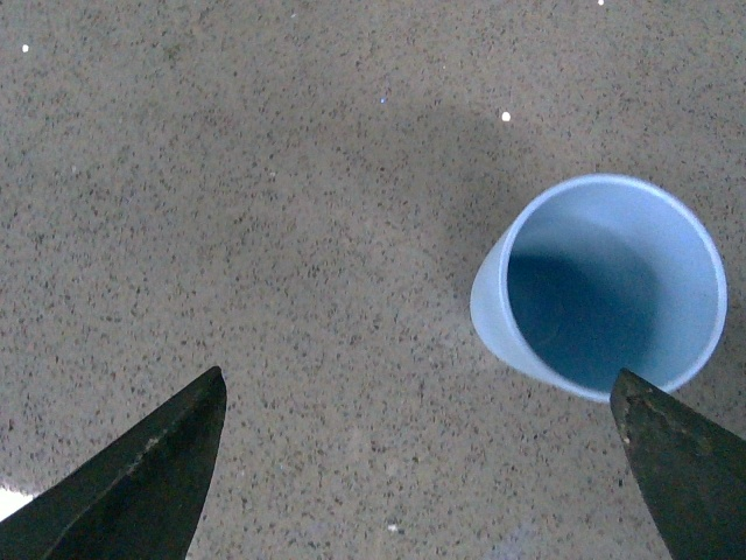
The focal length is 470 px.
Is the cup to your left, gripper-wise? (yes/no) Answer: No
In the approach direction, what's the distance between the fingertips and the cup? Answer: 11.3 centimeters
